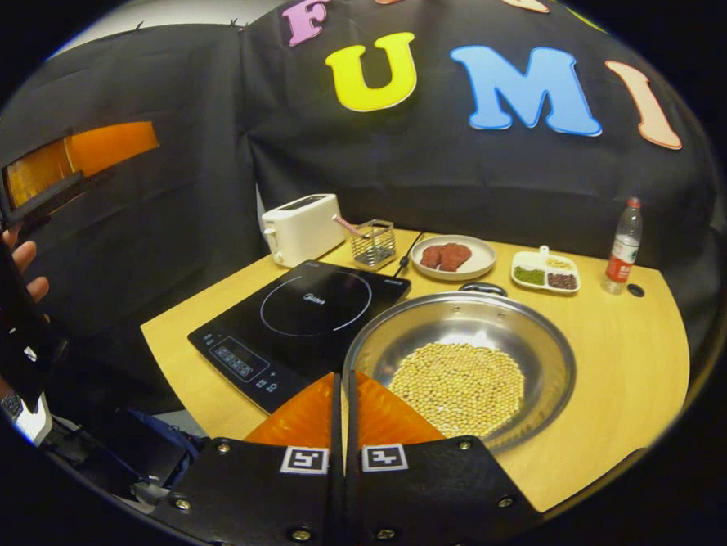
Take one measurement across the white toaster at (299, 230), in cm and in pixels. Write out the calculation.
True size ≈ 18.9 cm
Opposite edges: (267, 243), (332, 218)
Size in pixels = √((332 - 267)² + (243 - 218)²) = 70 px
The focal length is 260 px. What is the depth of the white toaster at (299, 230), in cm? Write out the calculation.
Distance from the camera = focal length × true size / size in pixels = 260 × 18.9 / 70 = 70.2 cm
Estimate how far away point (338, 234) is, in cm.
74.6
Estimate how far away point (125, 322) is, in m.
0.852
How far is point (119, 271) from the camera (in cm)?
86.8
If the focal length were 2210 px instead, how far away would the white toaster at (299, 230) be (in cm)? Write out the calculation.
Distance from the camera = focal length × true size / size in pixels = 2210 × 18.9 / 70 = 596.7 cm
